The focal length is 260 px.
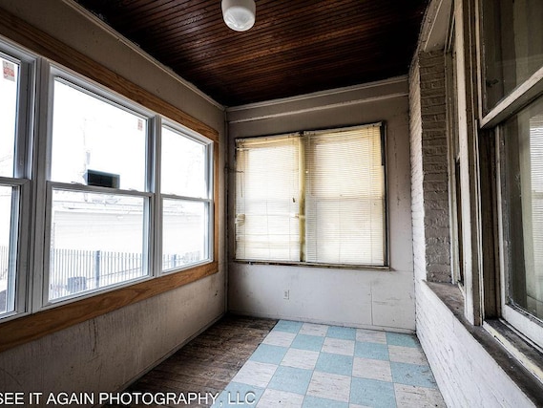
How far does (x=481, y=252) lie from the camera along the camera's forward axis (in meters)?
1.18

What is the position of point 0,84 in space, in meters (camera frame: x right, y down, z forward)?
(-1.52, -0.67, 1.56)

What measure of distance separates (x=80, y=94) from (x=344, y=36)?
7.03 feet

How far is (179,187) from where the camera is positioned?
2899mm

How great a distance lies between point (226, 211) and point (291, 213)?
937 millimetres

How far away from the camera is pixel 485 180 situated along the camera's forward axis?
119 cm

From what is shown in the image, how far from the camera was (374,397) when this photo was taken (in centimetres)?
190

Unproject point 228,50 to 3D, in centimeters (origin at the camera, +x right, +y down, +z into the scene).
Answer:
(-40, -144, 249)

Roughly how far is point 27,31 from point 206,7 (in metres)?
1.11

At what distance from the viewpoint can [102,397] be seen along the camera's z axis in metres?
1.95

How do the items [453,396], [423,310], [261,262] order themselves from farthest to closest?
[261,262], [423,310], [453,396]

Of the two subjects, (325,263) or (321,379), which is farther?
(325,263)

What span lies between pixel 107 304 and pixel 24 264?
0.61 meters

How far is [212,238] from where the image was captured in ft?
10.9

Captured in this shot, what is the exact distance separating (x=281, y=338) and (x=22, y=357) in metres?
2.07

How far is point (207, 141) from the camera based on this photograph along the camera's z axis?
334 centimetres

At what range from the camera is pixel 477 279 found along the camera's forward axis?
1210 millimetres

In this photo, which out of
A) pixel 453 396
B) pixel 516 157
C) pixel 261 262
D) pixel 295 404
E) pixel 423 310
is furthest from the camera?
pixel 261 262

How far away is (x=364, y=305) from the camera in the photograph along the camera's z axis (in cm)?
300

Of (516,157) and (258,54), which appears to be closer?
(516,157)

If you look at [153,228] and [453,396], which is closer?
[453,396]

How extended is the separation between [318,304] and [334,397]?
1.30m

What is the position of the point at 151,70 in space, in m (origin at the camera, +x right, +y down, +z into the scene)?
(-1.13, -1.26, 2.54)
